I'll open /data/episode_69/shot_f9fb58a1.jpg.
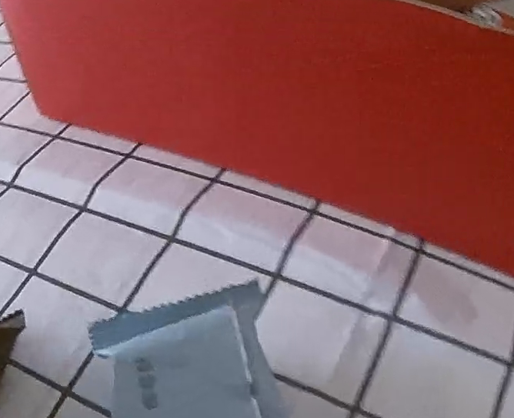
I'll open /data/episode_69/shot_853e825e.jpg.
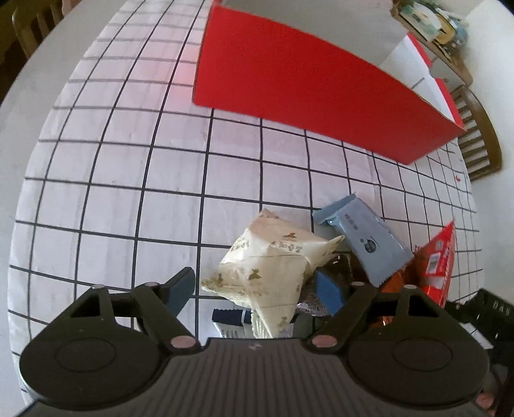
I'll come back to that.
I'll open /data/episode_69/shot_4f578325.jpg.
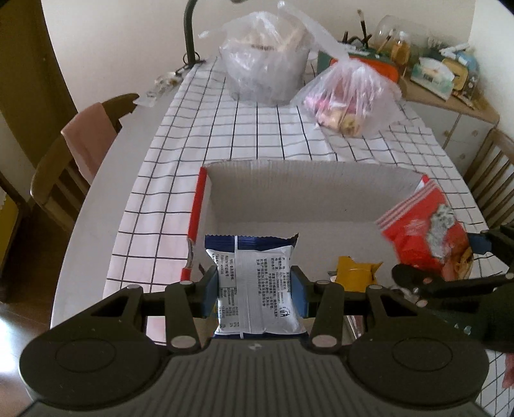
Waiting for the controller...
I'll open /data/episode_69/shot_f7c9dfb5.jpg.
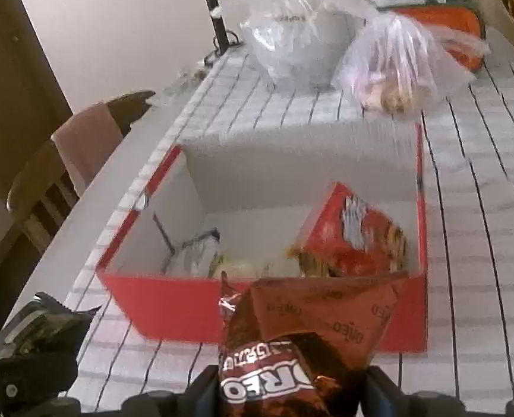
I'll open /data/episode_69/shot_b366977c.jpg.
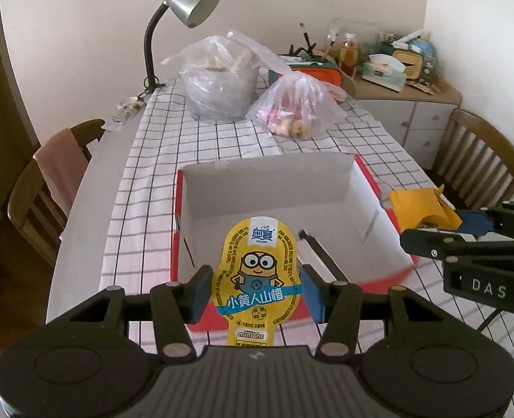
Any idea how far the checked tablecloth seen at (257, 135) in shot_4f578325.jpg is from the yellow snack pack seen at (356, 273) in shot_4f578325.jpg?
12.8 inches.
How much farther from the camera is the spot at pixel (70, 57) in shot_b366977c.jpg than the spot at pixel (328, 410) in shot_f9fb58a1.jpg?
21.0 inches.
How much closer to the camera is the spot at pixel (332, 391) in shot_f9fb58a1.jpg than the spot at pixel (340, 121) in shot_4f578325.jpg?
10.0 inches.
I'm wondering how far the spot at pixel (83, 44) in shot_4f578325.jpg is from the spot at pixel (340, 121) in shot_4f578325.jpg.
39.1 inches.
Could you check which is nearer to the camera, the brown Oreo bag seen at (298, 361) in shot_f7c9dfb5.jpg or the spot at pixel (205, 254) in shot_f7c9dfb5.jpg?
The brown Oreo bag seen at (298, 361) in shot_f7c9dfb5.jpg.
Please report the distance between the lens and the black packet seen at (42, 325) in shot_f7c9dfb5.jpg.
6.7 inches.
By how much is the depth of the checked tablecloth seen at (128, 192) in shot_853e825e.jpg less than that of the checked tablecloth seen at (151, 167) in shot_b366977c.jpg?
15.1 inches.
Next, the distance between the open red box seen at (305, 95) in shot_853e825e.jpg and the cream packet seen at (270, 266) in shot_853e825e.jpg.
5.5 inches.
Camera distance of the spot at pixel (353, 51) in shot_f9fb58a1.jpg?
6.9 inches.
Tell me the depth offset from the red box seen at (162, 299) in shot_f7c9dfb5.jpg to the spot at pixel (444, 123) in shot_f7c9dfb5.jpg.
9.4 inches.
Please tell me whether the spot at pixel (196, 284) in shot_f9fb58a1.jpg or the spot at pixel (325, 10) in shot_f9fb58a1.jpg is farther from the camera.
The spot at pixel (196, 284) in shot_f9fb58a1.jpg.
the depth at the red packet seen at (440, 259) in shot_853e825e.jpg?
5.9 inches.
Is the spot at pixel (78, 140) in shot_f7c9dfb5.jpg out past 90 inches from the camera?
No.
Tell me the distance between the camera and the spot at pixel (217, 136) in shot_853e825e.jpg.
7.9 inches.
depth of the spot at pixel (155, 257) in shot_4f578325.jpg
12.2 inches.
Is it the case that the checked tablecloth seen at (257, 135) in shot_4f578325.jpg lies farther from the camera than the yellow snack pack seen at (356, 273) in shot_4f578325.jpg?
Yes.
